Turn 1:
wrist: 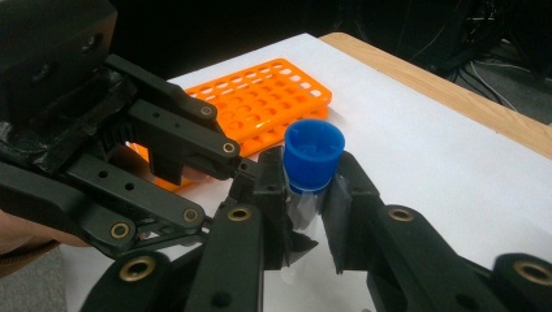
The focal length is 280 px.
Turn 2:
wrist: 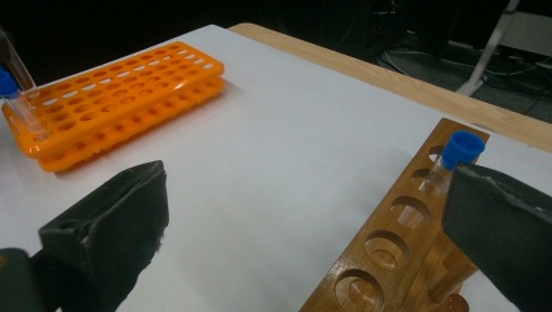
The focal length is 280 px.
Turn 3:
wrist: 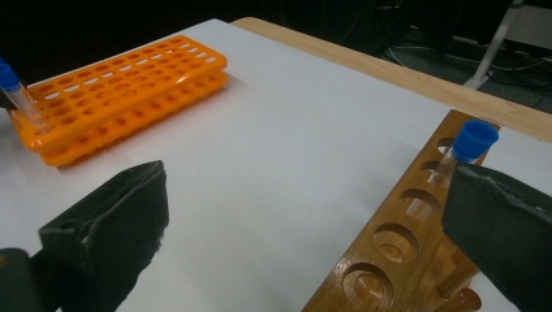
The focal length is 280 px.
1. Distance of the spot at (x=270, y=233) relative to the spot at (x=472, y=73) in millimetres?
around 1824 millimetres
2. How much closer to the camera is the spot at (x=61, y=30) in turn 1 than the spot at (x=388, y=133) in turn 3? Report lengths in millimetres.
227 millimetres
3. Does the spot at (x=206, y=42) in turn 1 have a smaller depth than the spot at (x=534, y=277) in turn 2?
no
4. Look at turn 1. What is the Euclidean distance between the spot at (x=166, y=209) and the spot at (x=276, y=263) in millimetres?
around 53 millimetres
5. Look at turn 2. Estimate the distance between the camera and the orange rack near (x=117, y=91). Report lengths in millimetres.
around 346 millimetres
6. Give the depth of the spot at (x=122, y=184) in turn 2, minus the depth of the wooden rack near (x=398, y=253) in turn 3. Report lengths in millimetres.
-77 millimetres
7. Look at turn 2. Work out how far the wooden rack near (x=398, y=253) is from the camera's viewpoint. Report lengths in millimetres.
around 151 millimetres
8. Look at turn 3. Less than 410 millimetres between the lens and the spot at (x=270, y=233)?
yes
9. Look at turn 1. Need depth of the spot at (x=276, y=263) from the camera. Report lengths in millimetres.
around 84 millimetres
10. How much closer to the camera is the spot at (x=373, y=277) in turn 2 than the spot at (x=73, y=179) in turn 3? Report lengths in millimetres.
160 millimetres
